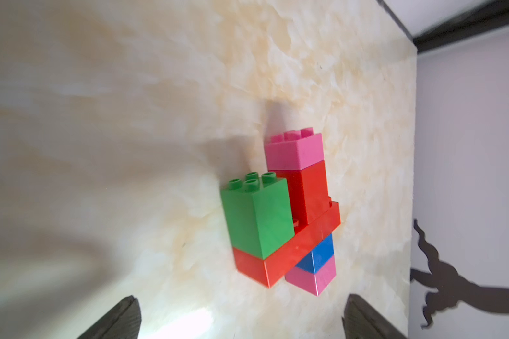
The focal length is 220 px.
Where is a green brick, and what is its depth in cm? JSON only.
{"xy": [256, 203], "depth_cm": 13.2}
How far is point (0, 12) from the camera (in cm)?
8.0
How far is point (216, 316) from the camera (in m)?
0.153
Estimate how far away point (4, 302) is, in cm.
8.5
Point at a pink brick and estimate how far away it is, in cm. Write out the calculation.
Position in the image: (293, 150)
Opposite edges: (265, 154), (322, 146)
Size in the image = sqrt((322 - 265)^2 + (154 - 146)^2) = 58 px
Physical size: about 4.5 cm
Distance = focal length * physical size / size in the image = 220 * 4.5 / 58 = 17.1 cm
